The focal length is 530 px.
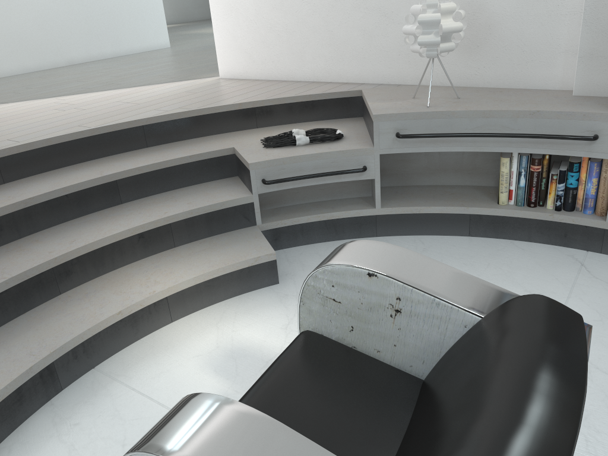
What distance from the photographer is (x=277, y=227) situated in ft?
9.34

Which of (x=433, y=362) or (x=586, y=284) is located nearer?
(x=433, y=362)

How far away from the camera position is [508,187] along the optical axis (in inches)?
108

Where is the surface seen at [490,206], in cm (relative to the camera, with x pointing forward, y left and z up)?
(279, -99, 3)

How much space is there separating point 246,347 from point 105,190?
1170mm

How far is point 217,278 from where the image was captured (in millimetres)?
2411

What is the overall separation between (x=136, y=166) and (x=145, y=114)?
0.52 meters

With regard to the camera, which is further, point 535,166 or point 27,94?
point 27,94

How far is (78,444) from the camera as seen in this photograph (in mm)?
1731

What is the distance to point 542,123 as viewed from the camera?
2500 millimetres

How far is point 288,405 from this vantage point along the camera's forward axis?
1228 millimetres

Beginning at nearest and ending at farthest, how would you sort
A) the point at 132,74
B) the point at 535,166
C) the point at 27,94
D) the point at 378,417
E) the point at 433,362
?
1. the point at 378,417
2. the point at 433,362
3. the point at 535,166
4. the point at 27,94
5. the point at 132,74

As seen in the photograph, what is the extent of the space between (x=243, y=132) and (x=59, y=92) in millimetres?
1898

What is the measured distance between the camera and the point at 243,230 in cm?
276

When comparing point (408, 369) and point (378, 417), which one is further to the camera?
point (408, 369)

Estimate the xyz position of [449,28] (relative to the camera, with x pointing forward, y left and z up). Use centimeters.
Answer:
(256, -71, 89)

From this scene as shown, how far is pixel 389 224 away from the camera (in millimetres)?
2916

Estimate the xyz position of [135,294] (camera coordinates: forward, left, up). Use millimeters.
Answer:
(2244, 720, -352)

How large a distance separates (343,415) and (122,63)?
5.53 m

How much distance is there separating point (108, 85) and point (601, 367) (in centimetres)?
402

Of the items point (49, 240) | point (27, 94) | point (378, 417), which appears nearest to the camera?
point (378, 417)

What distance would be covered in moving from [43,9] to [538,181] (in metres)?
5.50

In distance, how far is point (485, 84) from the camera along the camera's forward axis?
3.07m
